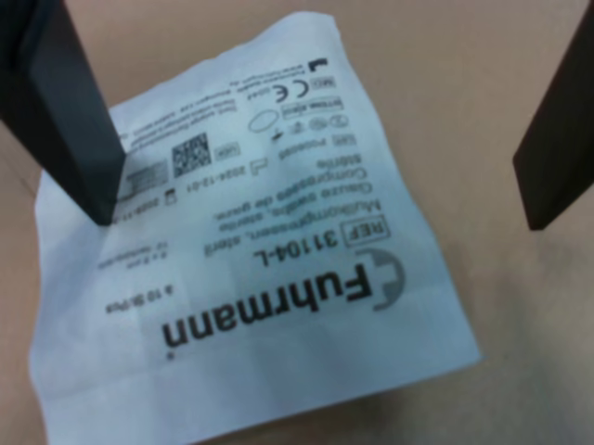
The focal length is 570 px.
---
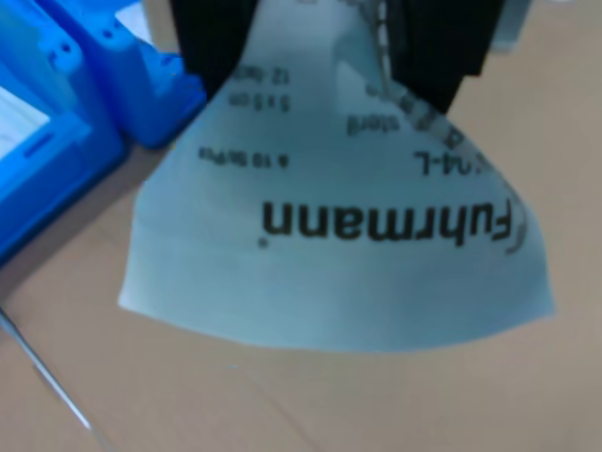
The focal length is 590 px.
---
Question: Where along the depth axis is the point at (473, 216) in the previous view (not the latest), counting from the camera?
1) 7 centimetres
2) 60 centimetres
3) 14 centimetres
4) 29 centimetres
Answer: 3

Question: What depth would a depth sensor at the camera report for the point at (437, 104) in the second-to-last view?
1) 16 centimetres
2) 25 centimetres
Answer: 1

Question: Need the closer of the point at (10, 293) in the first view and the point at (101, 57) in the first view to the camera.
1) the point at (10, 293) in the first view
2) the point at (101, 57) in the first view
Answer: 1

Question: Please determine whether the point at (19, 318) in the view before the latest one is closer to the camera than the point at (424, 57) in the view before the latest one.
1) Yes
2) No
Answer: 1

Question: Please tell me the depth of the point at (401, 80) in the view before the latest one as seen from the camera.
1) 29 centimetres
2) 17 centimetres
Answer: 2

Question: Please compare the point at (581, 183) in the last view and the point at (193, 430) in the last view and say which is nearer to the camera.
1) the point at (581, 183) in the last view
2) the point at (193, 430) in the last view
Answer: 2

